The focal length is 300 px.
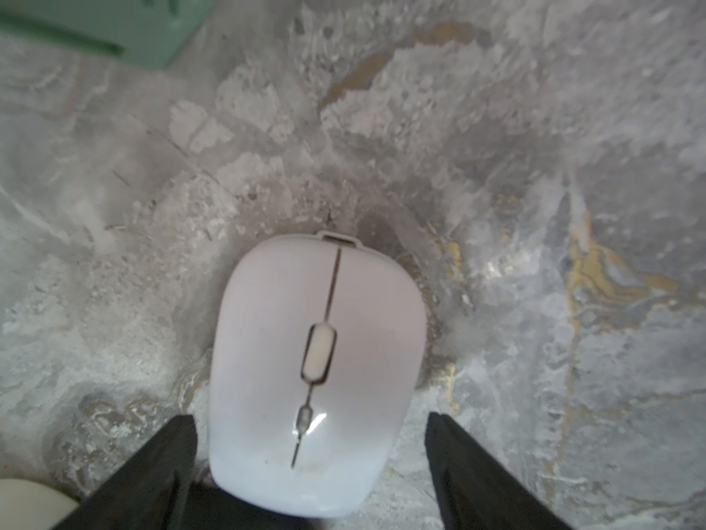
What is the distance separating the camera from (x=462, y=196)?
0.084 metres

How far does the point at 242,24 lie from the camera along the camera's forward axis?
0.215 ft

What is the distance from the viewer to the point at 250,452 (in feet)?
0.290

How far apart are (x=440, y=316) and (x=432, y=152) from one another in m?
0.047

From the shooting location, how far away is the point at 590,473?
127mm

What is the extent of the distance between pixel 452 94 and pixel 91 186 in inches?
4.05

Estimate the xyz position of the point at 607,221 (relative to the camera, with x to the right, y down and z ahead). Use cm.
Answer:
(6.6, -1.1, 8.8)

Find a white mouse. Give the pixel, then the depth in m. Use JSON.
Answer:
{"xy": [314, 377], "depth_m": 0.076}

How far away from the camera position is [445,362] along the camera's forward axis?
106mm

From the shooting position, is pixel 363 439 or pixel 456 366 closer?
pixel 363 439

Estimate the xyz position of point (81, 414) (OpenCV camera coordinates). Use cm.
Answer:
(-12.0, 6.2, 11.6)

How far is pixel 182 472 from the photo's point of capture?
8.2 cm

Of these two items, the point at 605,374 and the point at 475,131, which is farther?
the point at 605,374

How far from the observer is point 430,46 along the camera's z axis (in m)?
0.070

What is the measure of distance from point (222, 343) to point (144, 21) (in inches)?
2.71

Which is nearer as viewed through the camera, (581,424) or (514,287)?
(514,287)

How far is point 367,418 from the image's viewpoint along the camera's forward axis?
82 millimetres

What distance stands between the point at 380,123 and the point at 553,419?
0.371 ft
